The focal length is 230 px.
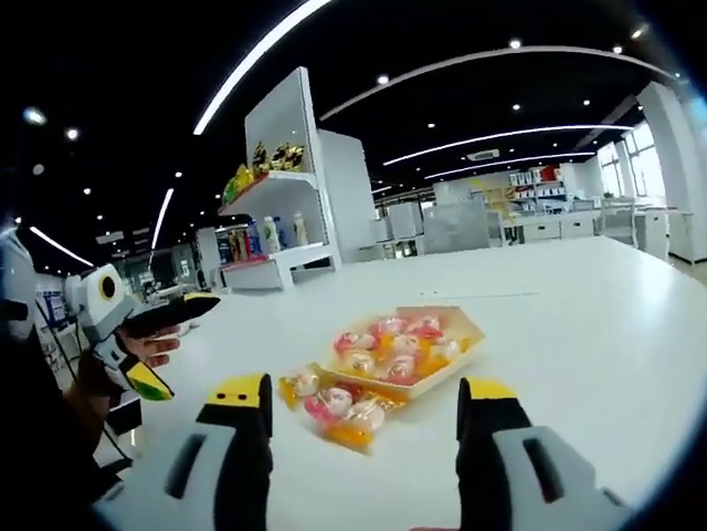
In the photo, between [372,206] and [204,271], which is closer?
[372,206]

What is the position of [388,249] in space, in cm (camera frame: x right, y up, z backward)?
(32.7, 22.8, -301.8)

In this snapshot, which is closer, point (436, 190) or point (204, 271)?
point (436, 190)

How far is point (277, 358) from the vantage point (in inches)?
14.14

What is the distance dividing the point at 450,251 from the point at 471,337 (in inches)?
52.52

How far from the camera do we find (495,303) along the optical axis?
38.7 cm

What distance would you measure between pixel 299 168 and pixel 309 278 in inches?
23.59

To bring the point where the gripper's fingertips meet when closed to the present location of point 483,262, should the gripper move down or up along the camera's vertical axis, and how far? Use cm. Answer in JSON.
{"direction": "up", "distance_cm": 6.9}

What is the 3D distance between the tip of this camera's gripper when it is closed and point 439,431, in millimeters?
106

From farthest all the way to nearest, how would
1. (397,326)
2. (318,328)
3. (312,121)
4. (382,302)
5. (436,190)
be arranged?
1. (436,190)
2. (312,121)
3. (382,302)
4. (318,328)
5. (397,326)

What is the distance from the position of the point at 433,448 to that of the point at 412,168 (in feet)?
19.431

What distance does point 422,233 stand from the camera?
2657mm

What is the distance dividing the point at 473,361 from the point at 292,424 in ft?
0.726

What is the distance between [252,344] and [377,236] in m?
2.469

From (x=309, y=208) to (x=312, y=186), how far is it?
0.122 m

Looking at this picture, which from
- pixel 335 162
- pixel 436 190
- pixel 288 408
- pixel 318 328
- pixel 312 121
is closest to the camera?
pixel 288 408

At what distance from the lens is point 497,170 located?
5008 mm

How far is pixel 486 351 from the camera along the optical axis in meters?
0.256

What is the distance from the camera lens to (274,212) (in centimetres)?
132.8

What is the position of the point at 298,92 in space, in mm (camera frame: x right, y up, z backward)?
(-390, 1059, -1085)

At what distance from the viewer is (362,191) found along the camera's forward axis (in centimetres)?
345.0

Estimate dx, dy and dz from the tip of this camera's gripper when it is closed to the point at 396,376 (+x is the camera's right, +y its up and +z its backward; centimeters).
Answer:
(2.2, -5.7, -9.2)

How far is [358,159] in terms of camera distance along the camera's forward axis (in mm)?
3489

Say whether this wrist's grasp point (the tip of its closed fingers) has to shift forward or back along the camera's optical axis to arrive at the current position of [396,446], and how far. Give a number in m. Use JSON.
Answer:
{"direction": "forward", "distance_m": 0.025}

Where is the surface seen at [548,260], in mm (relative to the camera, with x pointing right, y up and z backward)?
(553, 19, -535)

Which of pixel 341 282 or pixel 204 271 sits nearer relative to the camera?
pixel 341 282

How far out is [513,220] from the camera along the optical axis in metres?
2.014
